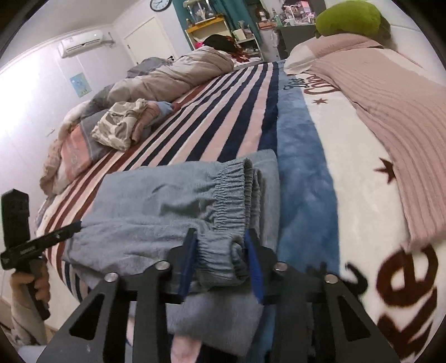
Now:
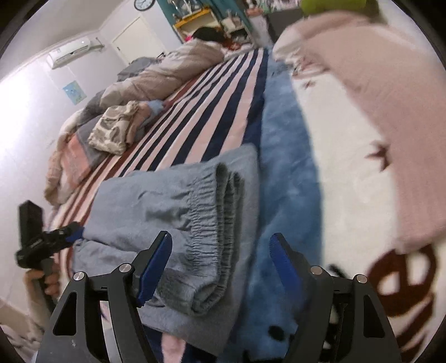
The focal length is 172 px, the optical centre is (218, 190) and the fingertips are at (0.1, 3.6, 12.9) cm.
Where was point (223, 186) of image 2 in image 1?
[250, 183]
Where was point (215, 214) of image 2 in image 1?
[243, 208]
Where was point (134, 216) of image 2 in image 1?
[145, 209]
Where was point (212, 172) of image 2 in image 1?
[241, 167]
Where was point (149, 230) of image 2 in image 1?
[165, 225]
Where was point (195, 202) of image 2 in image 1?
[222, 195]
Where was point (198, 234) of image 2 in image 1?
[222, 225]
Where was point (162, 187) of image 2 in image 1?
[183, 180]
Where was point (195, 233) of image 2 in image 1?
[219, 224]
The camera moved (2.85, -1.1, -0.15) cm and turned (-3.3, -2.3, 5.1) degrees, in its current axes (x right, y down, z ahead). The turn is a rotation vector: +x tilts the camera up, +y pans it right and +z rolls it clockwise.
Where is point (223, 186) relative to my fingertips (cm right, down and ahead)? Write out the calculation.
Match in image 1: (250, 183)
Lens distortion: small
With the camera's turn undone = (250, 183) rotated by (3.3, 2.3, -5.1) degrees = (256, 170)
Parallax in x = 256 - 223 = 33 px
Pixels from centre = 256 - 218 = 38 px
Depth = (focal length · move right - pixels from centre · move ahead) / parallax = (172 · 2.85 - 38 · (-0.15)) / 33 = (490.2 - (-5.7)) / 33 = 495.9 / 33 = 15.0 cm
Right of the camera = (x - centre x) · depth / focal length = (223 - 218) · 15.0 / 172 = 0.4 cm
Down from the camera = (y - centre y) · depth / focal length = (186 - 190) · 15.0 / 172 = -0.3 cm
From the fingertips = (right, down, depth) - fingertips = (0.4, -0.3, 15.0) - (0.1, 3.6, 12.9) = (0.3, -3.9, 2.1) cm
If I closed now, would that point be between the fingertips? no
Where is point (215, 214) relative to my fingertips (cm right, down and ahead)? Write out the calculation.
Match in image 1: (243, 208)
Lens distortion: small
With the camera's turn undone = (243, 208) rotated by (3.3, 2.3, -5.1) degrees = (251, 196)
Parallax in x = 251 - 215 = 36 px
Pixels from centre = 251 - 218 = 33 px
Depth = (focal length · move right - pixels from centre · move ahead) / parallax = (172 · 2.85 - 33 · (-0.15)) / 36 = (490.2 - (-4.95)) / 36 = 495.15 / 36 = 13.8 cm
Right of the camera = (x - centre x) · depth / focal length = (215 - 218) · 13.8 / 172 = -0.2 cm
Down from the camera = (y - centre y) · depth / focal length = (214 - 190) · 13.8 / 172 = 1.9 cm
From the fingertips = (right, down, depth) - fingertips = (-0.2, 1.9, 13.8) - (0.1, 3.6, 12.9) = (-0.3, -1.7, 0.9) cm
If I closed now, would that point be between the fingertips? maybe
